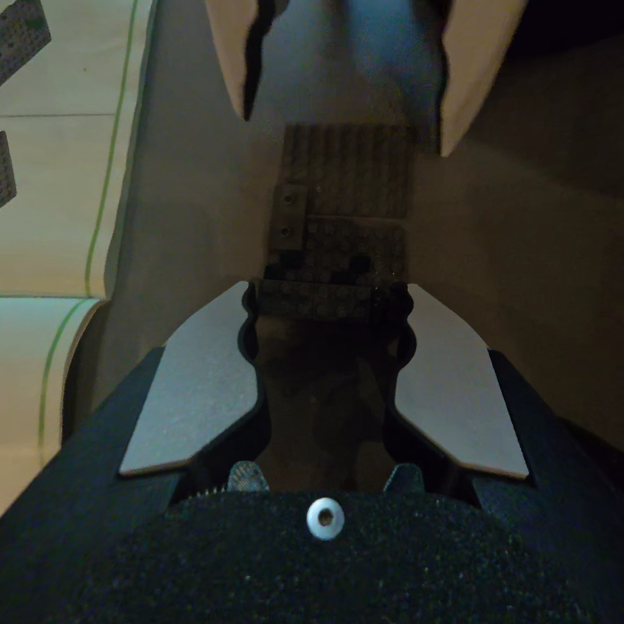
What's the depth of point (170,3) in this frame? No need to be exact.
18 cm.
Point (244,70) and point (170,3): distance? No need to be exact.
11 cm.
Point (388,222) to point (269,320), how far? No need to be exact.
8 cm.
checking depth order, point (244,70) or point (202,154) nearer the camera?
Point (244,70).
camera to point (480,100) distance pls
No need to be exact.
12 cm.
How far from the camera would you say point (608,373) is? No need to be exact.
13 cm.
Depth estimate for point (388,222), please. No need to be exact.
15 cm.
